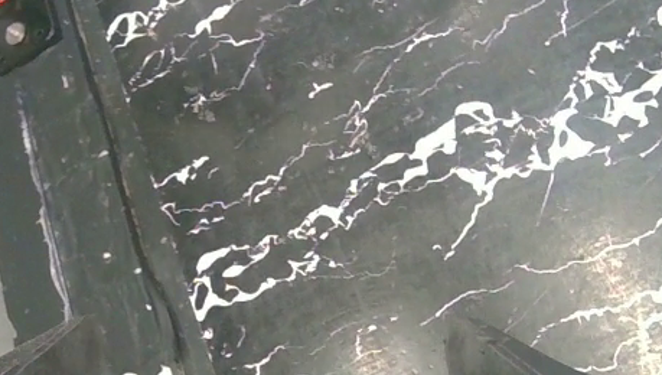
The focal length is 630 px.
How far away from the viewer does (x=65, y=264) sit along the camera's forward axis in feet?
1.439

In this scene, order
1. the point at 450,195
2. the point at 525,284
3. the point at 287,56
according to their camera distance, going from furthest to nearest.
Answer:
1. the point at 287,56
2. the point at 450,195
3. the point at 525,284

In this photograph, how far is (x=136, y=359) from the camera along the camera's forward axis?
1.315 feet

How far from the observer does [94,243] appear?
1.432 ft

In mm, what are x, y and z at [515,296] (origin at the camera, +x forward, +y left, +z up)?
(334, -97, -58)

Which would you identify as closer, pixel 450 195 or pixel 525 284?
pixel 525 284

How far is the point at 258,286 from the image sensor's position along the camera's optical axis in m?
0.384

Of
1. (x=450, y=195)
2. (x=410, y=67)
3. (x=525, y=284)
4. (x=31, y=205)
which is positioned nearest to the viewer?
(x=525, y=284)

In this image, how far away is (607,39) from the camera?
0.355 meters

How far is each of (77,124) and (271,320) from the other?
22.5 centimetres

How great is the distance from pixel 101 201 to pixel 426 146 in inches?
9.24

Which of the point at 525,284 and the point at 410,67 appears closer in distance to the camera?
the point at 525,284

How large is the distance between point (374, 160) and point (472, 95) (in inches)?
2.61

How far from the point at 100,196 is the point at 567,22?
1.059ft

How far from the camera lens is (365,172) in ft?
1.247

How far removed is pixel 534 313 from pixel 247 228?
178 mm

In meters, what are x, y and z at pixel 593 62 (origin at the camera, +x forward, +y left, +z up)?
(0.354, -0.140, 0.066)

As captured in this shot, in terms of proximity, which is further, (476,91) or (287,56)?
(287,56)

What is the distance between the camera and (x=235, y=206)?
0.404 m

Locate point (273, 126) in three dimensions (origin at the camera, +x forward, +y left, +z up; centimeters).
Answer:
(41.0, 3.8, 3.9)

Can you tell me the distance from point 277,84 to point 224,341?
170 mm

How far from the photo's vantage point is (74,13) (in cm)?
49.9

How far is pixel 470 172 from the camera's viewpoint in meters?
0.359
